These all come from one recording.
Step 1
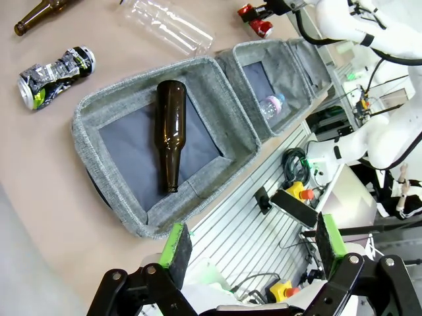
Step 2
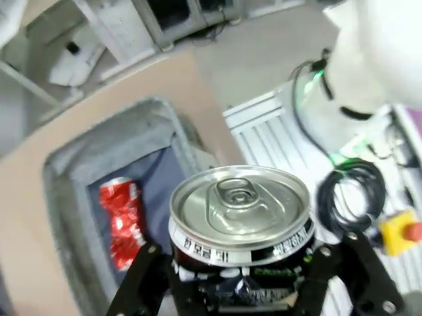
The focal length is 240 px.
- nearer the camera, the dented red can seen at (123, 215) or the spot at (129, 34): The dented red can seen at (123, 215)
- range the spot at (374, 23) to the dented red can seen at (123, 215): 14.6 in
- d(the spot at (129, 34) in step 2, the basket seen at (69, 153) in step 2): 42.2 in
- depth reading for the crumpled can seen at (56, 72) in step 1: 11.3 in
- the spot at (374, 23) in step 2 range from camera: 6.6 in
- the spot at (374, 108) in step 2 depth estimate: 11.0 in
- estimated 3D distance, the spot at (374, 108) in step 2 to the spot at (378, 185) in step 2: 7.8 in
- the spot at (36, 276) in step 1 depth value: 9.9 in
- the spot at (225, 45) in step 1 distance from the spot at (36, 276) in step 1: 26.6 in
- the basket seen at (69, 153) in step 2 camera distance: 12.3 in
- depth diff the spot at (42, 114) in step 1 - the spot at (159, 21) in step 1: -6.9 in
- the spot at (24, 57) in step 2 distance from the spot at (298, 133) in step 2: 89.1 in
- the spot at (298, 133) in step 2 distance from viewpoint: 18.6 in
